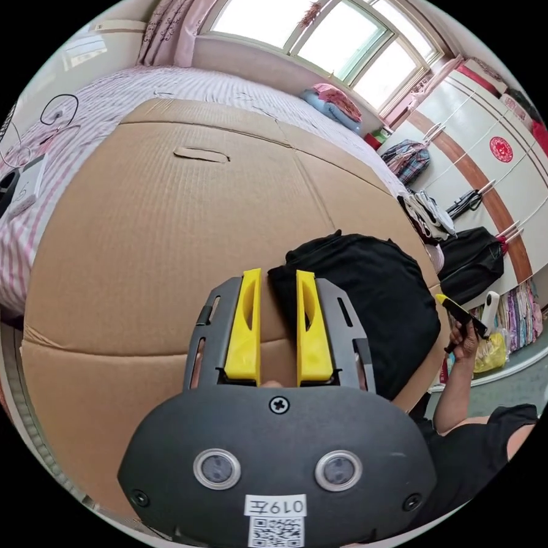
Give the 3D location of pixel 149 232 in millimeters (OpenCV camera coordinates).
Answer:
(-166, -54, 190)

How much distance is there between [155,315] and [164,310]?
0.01 metres

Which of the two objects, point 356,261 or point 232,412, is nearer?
point 232,412

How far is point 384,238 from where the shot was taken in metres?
0.47

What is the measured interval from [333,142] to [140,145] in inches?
40.68

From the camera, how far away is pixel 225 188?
0.912ft

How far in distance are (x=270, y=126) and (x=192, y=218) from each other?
0.57 meters

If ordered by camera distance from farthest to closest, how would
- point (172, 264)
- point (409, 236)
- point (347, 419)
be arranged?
point (409, 236), point (172, 264), point (347, 419)

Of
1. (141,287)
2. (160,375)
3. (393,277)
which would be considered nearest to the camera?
(160,375)

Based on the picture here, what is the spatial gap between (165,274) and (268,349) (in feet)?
0.50

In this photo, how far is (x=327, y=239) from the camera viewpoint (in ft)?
1.02

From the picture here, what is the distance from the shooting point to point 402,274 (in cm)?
39.7

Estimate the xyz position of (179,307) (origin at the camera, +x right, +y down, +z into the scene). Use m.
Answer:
(-0.106, 0.037, 0.175)

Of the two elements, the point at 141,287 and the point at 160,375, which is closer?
the point at 160,375

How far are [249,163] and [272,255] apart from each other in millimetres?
241

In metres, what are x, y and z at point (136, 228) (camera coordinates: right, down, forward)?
(-0.185, -0.060, 0.184)

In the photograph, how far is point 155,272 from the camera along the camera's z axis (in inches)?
6.96

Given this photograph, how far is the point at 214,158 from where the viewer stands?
30.4 cm

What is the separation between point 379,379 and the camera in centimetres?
21.7

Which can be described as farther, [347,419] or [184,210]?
[184,210]

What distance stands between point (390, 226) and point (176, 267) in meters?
0.67

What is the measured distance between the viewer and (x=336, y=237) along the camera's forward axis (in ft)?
1.07

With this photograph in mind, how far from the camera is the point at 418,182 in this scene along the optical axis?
1632 millimetres
